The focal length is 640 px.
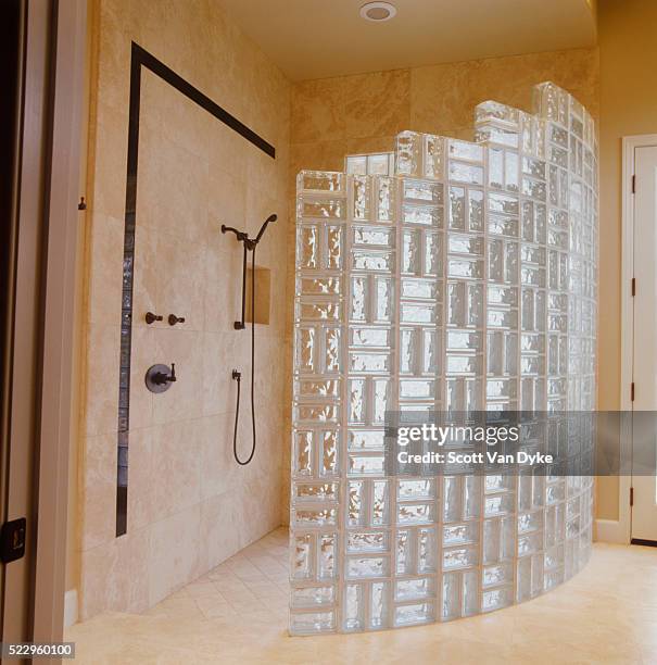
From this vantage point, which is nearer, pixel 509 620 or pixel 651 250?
pixel 509 620

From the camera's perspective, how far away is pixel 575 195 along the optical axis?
3.32 meters

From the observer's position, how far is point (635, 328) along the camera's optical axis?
12.6 ft

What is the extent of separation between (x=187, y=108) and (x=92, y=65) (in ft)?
2.18

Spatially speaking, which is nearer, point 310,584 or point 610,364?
point 310,584

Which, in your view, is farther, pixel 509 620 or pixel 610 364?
pixel 610 364

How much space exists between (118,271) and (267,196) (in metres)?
1.60

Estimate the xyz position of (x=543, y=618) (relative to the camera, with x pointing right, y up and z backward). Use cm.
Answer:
(91, -122, -271)

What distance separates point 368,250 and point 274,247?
5.36ft

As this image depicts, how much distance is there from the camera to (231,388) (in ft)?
11.8

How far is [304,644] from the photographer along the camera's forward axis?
2.45 m

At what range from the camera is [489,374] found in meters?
2.80

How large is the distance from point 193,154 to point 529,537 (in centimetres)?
244

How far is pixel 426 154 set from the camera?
268cm

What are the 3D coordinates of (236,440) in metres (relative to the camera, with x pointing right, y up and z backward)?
(-0.53, -0.62, -3.65)

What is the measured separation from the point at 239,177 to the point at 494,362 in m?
1.82

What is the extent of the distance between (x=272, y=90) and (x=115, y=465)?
2.64 metres

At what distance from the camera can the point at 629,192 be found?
3873 mm

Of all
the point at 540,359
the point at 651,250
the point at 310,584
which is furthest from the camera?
the point at 651,250

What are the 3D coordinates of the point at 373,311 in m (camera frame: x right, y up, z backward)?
(0.18, 0.09, -2.61)

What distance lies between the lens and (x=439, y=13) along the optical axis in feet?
11.5

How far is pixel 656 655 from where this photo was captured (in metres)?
2.41

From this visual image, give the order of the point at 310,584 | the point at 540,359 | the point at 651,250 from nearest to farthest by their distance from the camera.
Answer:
the point at 310,584
the point at 540,359
the point at 651,250
